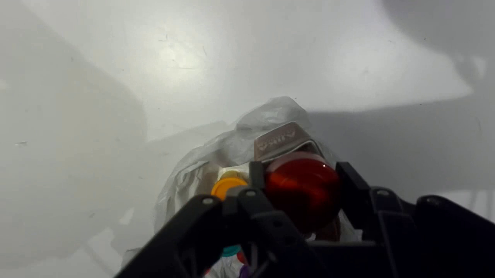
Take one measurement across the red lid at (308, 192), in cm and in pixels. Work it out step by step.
Real span ≈ 4.5 cm
Opposite edges: (275, 160), (333, 217)
Span in pixels = √((333 − 275)² + (217 − 160)²) = 81 px
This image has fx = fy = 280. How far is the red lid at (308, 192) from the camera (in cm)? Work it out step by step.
Depth = focal length × real span ÷ span in pixels = 280 × 4.5 ÷ 81 = 15.6 cm
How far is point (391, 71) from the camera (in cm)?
37.7
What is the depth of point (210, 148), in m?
0.373
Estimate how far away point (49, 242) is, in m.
0.419
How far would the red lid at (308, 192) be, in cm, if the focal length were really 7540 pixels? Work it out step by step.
Depth = focal length × real span ÷ span in pixels = 7540 × 4.5 ÷ 81 = 418.9 cm
